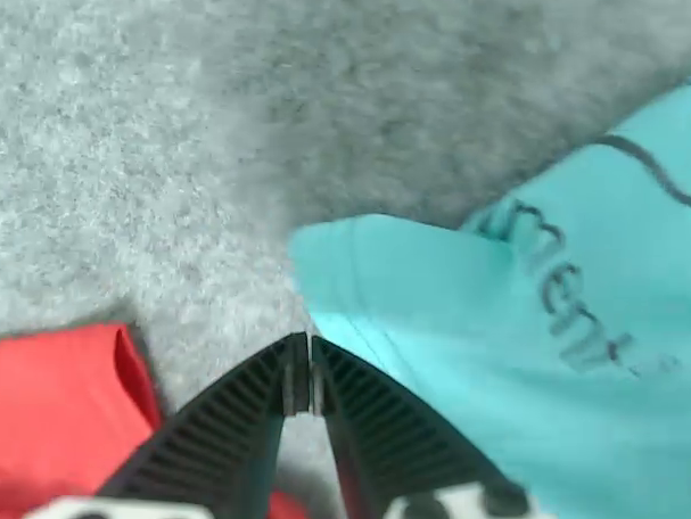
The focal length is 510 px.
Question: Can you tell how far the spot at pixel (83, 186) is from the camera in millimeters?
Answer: approx. 150mm

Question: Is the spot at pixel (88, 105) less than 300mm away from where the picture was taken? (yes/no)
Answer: yes

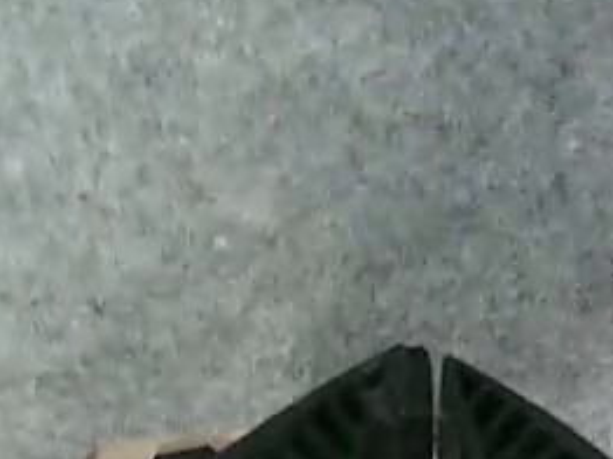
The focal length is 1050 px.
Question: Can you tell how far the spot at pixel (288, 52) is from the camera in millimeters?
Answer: approx. 197mm

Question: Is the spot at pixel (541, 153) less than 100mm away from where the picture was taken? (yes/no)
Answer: no

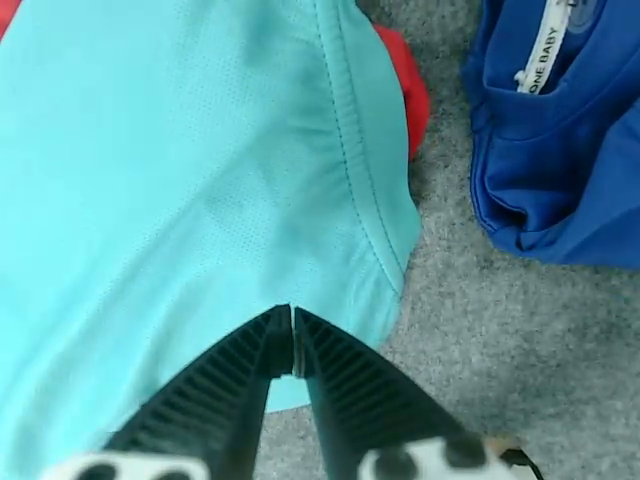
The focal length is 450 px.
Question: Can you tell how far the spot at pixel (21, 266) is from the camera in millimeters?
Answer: approx. 164mm

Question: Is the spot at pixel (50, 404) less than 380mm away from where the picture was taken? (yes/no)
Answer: yes

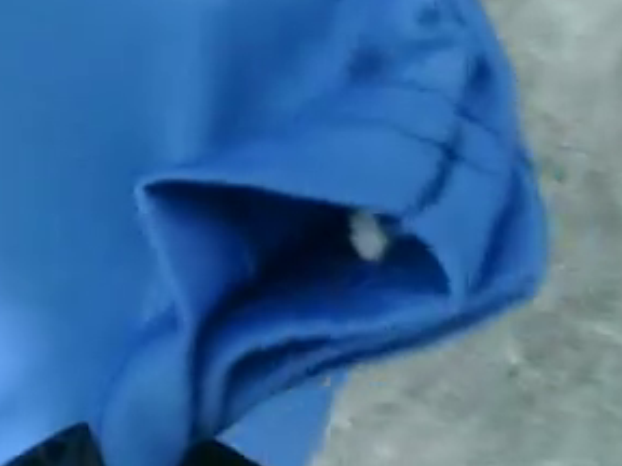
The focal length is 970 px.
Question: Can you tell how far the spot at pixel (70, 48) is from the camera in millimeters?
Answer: approx. 128mm

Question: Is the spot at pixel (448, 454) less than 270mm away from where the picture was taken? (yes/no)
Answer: yes

